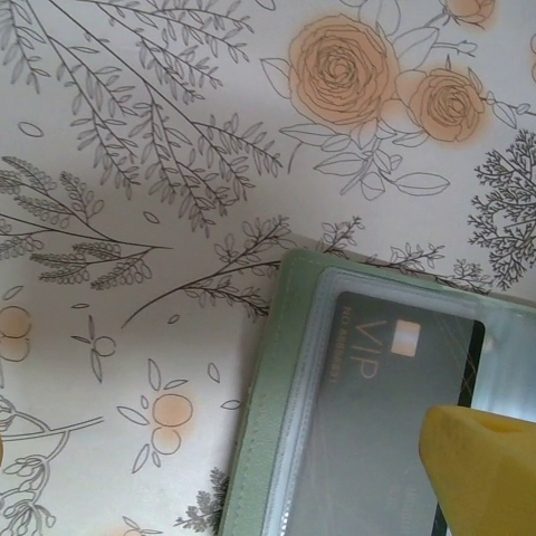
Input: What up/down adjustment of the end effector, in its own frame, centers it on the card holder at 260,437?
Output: It's 3.9 cm down in the gripper's frame.
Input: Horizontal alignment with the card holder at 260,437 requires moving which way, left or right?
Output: Right, I think.
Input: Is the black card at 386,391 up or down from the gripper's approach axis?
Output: Move down.
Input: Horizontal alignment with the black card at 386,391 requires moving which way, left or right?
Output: Right, I think.
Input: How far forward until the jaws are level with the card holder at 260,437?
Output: That'd be 3.4 cm.
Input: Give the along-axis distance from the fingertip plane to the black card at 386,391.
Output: Something like 4.0 cm.
